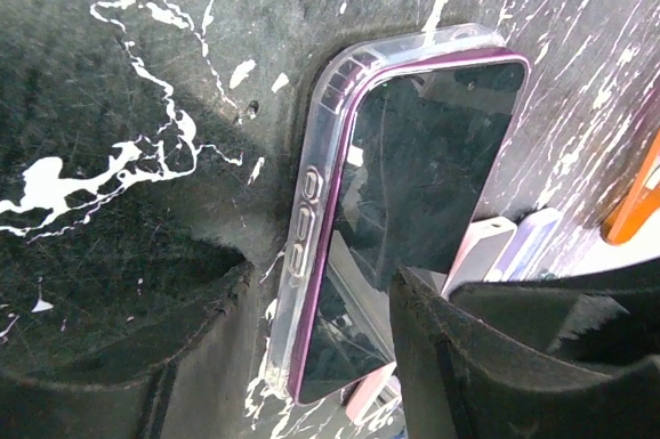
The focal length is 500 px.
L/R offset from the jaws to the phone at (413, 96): 2.4 centimetres to the right
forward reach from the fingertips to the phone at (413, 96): 2.1 centimetres
